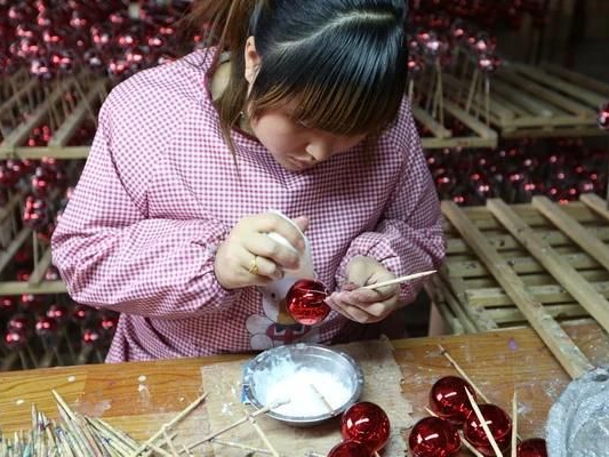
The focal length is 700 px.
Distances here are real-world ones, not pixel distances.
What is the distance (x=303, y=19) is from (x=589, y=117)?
1.50m

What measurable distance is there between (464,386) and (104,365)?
570 millimetres

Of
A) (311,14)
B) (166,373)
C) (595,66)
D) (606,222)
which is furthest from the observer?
(595,66)

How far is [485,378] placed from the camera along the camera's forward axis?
113cm

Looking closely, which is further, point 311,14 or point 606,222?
point 606,222

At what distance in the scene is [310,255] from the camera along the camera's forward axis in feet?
3.48

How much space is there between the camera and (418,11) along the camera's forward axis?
2.14m

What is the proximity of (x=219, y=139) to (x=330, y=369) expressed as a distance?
42cm

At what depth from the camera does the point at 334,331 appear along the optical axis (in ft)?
4.30

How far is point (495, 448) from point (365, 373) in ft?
0.93

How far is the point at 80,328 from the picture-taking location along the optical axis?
2.31 m

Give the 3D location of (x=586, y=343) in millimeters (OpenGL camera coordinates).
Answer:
(504, -205, -1249)

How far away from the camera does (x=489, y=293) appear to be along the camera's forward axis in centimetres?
148

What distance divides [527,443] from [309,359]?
14.2 inches

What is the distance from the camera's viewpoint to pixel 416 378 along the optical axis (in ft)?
3.70

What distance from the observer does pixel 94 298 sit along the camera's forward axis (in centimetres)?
118

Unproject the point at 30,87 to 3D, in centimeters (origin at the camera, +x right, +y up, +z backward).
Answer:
(-78, 40, -203)

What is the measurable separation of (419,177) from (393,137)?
0.33 feet

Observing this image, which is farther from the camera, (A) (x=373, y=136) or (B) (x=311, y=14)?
(A) (x=373, y=136)

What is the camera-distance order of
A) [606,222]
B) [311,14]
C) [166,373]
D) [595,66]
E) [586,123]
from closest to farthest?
[311,14]
[166,373]
[606,222]
[586,123]
[595,66]

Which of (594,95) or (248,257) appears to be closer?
(248,257)

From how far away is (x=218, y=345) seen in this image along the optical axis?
1258 millimetres

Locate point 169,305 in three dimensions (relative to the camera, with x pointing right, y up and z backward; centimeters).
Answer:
(-22, -12, -114)
